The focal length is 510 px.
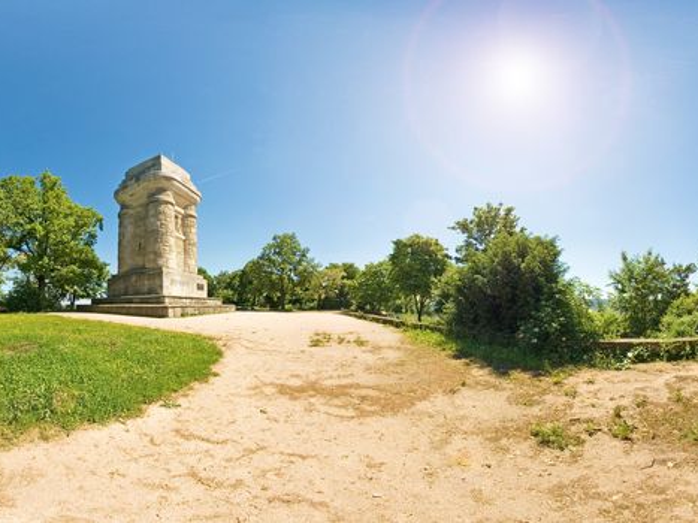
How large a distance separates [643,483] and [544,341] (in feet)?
26.5

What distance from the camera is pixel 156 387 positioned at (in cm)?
1250

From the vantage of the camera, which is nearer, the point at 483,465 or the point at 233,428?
the point at 483,465

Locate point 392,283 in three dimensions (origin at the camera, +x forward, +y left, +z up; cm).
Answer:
(3860, -356, -166)

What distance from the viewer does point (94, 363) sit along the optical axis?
44.9 feet

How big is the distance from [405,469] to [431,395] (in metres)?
3.92

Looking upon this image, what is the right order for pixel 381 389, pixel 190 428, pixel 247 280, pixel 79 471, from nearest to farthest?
1. pixel 79 471
2. pixel 190 428
3. pixel 381 389
4. pixel 247 280

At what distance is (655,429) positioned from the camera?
952cm

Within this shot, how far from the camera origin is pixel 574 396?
11.7 metres

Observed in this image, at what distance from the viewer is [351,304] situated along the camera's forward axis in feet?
172

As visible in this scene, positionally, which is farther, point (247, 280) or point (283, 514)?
point (247, 280)

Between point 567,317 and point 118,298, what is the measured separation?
25.5 meters

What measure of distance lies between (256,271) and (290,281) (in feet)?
11.4

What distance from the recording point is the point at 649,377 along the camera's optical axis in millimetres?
12542

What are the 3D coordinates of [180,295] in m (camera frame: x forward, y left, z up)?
(31.16, 9.60, -1.98)

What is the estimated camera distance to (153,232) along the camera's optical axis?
30.6 metres

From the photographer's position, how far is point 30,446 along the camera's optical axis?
9.42 m

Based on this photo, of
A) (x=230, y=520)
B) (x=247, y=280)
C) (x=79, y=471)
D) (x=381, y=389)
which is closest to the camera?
(x=230, y=520)

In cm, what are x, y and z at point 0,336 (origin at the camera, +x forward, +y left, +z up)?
(1588, 981, -217)

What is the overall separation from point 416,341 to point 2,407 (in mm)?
12217

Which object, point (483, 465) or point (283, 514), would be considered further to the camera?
point (483, 465)

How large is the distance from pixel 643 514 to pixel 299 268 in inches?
1803

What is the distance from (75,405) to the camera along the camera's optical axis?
11.0m
